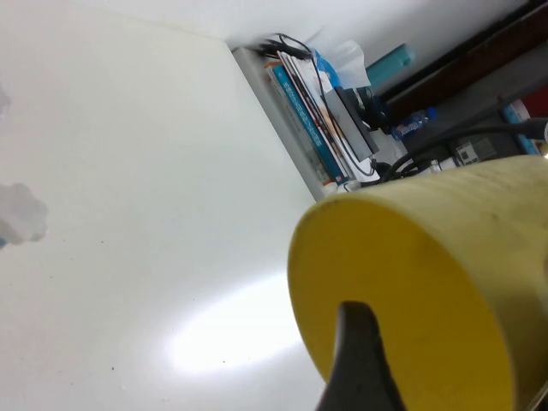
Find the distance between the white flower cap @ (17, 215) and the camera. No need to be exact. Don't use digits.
Three hundred eighty-seven millimetres
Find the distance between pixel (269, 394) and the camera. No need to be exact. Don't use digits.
Five hundred eighteen millimetres
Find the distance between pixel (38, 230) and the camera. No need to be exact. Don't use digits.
Three hundred ninety-four millimetres
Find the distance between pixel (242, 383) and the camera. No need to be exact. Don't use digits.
Four hundred ninety-six millimetres
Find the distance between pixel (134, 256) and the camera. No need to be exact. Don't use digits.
Four hundred sixty-two millimetres
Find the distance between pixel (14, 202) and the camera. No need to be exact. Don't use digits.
Three hundred ninety millimetres
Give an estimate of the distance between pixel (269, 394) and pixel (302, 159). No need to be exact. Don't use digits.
Four hundred fifty-three millimetres
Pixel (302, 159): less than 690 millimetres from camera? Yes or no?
No
